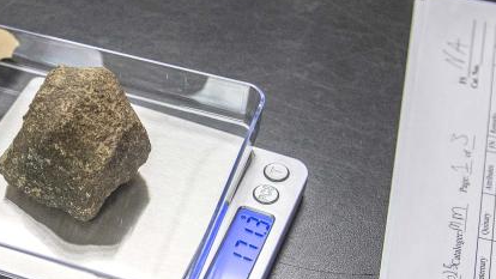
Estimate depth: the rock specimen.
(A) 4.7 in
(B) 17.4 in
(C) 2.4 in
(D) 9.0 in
B
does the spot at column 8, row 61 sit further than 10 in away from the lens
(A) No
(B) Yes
B
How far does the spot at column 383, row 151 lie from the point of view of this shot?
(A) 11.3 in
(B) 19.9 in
B
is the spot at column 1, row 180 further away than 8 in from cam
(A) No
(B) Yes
B
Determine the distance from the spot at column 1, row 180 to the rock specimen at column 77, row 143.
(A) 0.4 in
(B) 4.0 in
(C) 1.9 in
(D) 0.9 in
C
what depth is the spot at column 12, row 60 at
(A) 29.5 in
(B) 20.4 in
B
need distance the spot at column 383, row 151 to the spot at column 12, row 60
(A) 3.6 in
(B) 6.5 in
B
